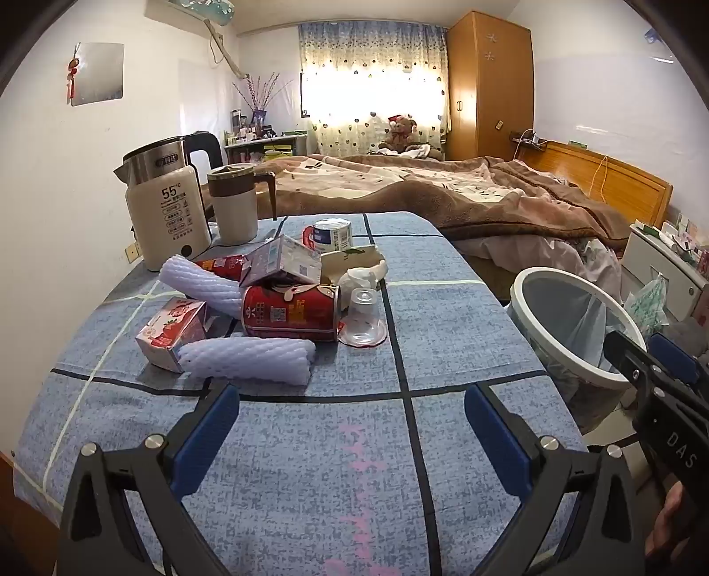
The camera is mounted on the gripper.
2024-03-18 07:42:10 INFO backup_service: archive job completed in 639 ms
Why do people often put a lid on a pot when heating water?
A lid traps heat and steam, so the water boils sooner.
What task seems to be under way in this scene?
It looks like grippers are about to pick up or clear the pile of packaging and cans on the table.
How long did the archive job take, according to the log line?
639 ms
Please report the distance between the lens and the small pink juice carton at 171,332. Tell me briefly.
21.4 cm or so.
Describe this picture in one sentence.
Black gripper jaws with blue pads reach over a cloth-covered table holding cartons, a red can, foam sleeves and a kettle, with a bed and a bright curtained window behind.
